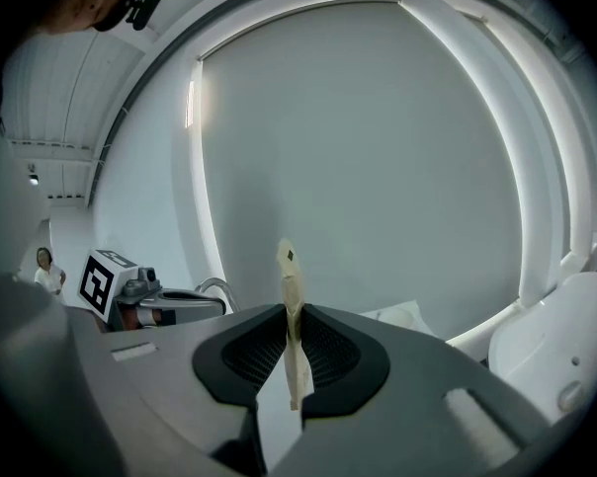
> What's the depth of the spot at x=383, y=222 in this frame, in centimetres? Just the number.
47
> What is the distance between the spot at x=321, y=269 and the spot at x=221, y=171, measured point to point, in centimetres? Just the number.
61
> Work out how much farther the spot at x=239, y=279 lies from the camera than the spot at x=279, y=192 does. Answer in centimetres. Just the number.
9
> Compute the depth of the spot at x=320, y=193 in camera coordinates. Answer in centimetres. Just the number.
52
